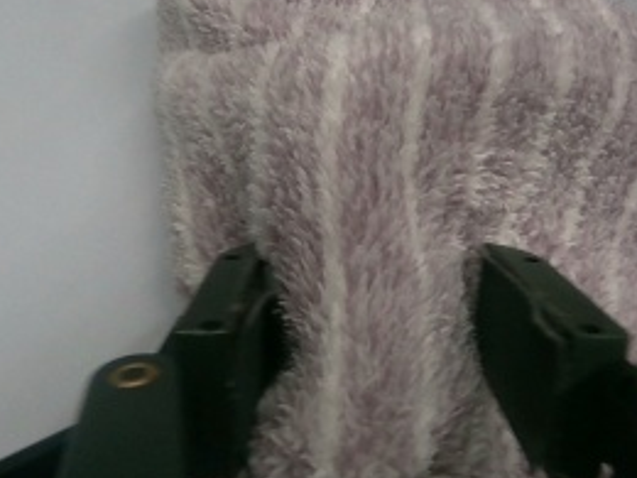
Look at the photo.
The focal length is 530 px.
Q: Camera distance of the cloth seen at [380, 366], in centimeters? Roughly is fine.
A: I'd estimate 9 cm.
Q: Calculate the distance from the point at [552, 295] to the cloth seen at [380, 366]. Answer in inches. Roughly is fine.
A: I get 1 in.
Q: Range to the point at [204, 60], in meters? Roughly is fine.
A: That's 0.11 m.
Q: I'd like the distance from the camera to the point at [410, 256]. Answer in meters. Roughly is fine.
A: The camera is 0.09 m from the point at [410, 256].
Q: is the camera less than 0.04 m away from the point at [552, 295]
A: No.
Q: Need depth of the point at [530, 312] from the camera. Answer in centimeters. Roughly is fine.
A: About 8 cm.
